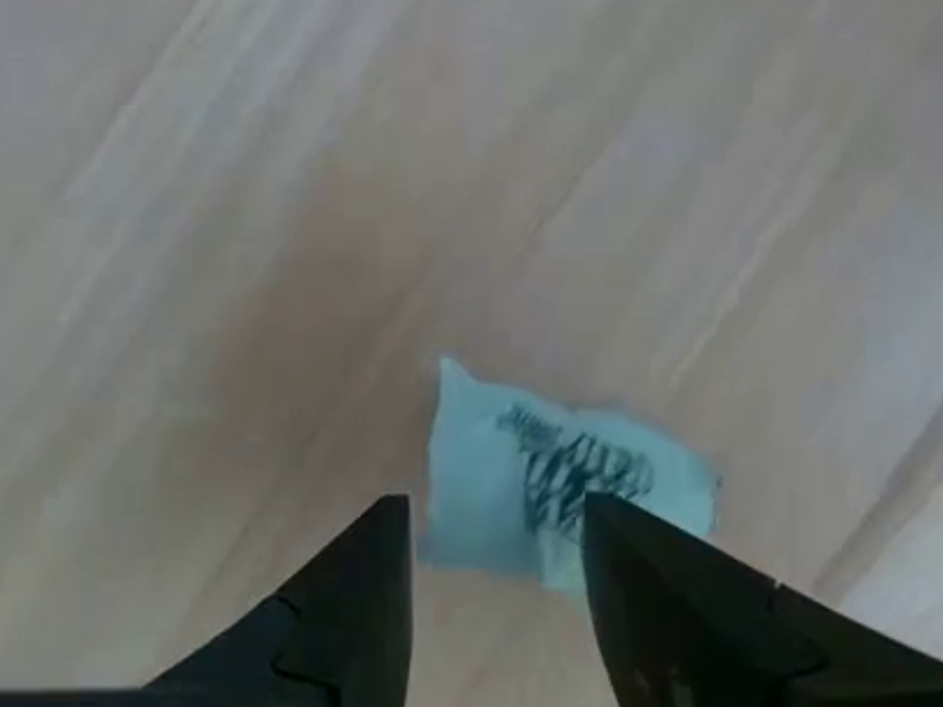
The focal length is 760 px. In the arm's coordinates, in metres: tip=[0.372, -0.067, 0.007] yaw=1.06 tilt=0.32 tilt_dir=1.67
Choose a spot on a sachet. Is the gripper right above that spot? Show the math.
Sachet: pixel (569, 476)
Where the gripper would land: (493, 517)
Offset right in the image ≈ 0.012 m
Offset up in the image ≈ 0.005 m
Image right, in the arm's axes = (cos(yaw), sin(yaw)) = (cos(1.06), sin(1.06)) = (0.489, 0.872)
Image up, in the arm's axes = (-sin(yaw), cos(yaw)) = (-0.872, 0.489)
Move = offset right × image right + offset up × image up = 0.012 × (0.489, 0.872) + 0.005 × (-0.872, 0.489) = (0.002, 0.013) m
Target = tip + move = (0.372, -0.067) + (0.002, 0.013) = (0.374, -0.054) m
Length of the move = √(0.002² + 0.013²) = 0.013 m
Lined up (within 0.02 m)? 0.013 < 0.02, so yes
